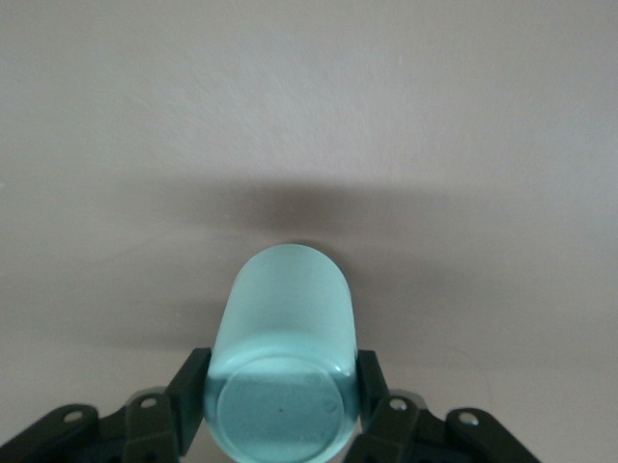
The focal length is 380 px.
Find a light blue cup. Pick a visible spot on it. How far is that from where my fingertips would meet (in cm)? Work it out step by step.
Where the fingertips would meet: pixel (286, 368), depth ≈ 16.4 cm
Light blue cup: pixel (282, 395), depth ≈ 12.8 cm
Forward = object depth − fingertip depth = 12.8 − 16.4 = -3.6 cm
Right of the fingertips ≈ 0.1 cm
Down from the fingertips ≈ -0.4 cm
Straight-line distance = √(forward² + right² + down²) = √((-3.6)² + 0.1² + (-0.4)²) = 3.6 cm
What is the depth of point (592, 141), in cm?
23.2
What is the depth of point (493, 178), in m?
0.235
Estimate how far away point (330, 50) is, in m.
0.218
